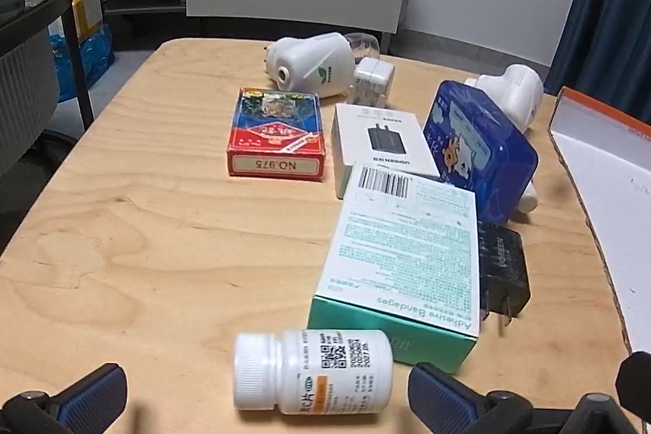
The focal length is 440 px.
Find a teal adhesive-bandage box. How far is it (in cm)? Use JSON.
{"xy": [405, 267], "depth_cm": 16.7}
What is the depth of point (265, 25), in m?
1.31
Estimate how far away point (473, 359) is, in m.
0.17
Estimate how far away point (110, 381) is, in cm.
11.9
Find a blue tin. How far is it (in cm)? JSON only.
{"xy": [476, 149], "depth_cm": 20.7}
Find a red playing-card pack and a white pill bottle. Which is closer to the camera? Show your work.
Red playing-card pack: pixel (275, 139), depth ~ 24.2 cm
White pill bottle: pixel (312, 372), depth ~ 13.8 cm
Depths: 13.8 < 24.2
Closer to the camera: white pill bottle
